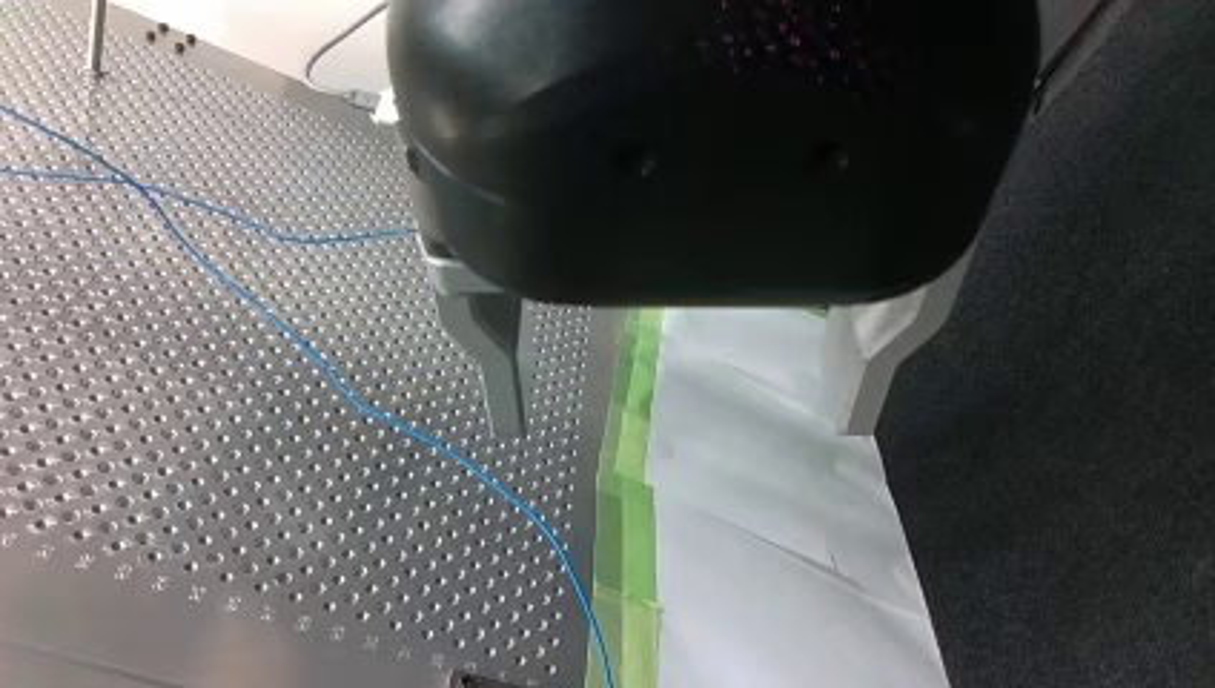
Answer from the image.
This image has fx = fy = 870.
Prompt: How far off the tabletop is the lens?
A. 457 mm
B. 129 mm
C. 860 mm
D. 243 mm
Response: A. 457 mm

